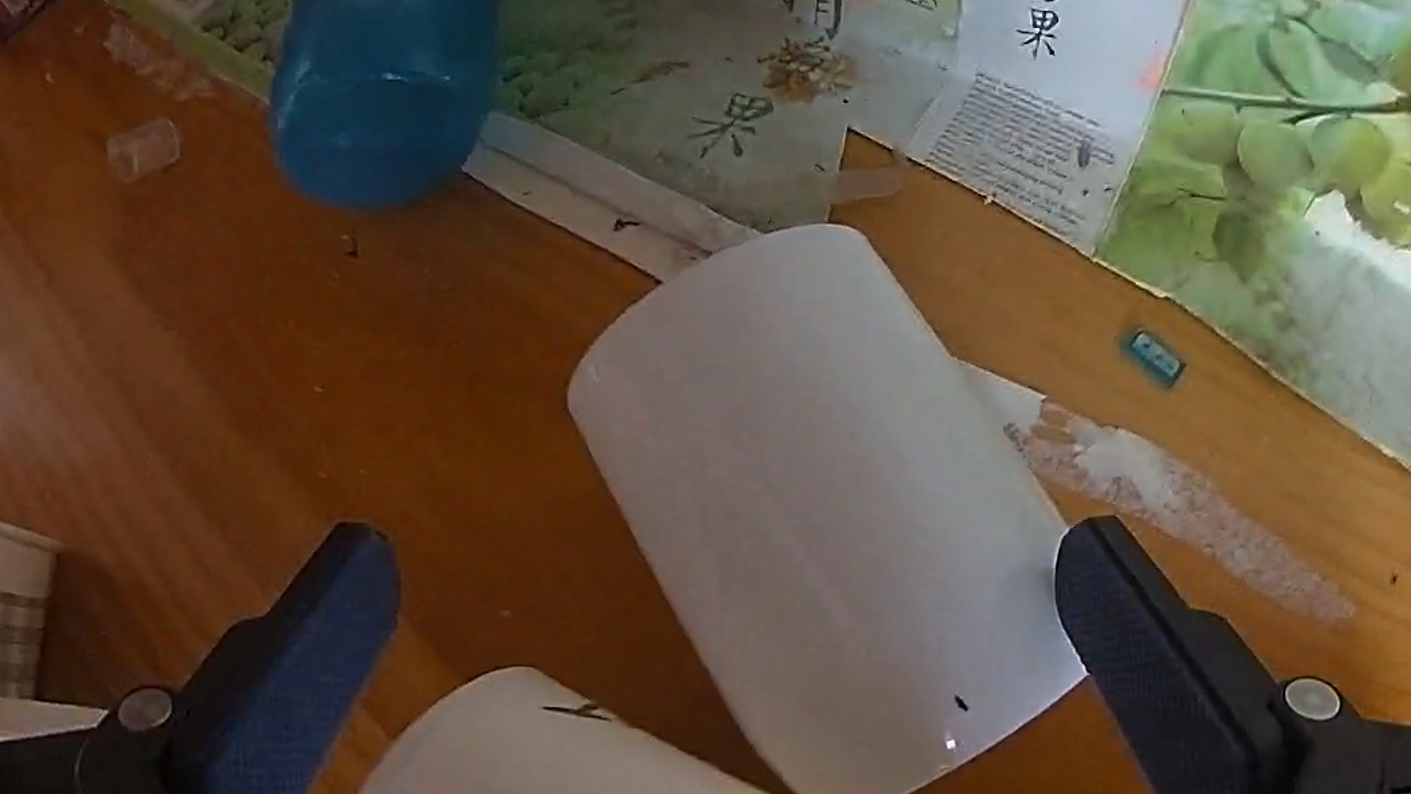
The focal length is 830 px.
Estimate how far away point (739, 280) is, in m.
0.137
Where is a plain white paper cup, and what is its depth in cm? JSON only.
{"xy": [834, 516], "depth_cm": 12.0}
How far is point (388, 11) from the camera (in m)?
0.188
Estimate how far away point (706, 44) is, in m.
0.245
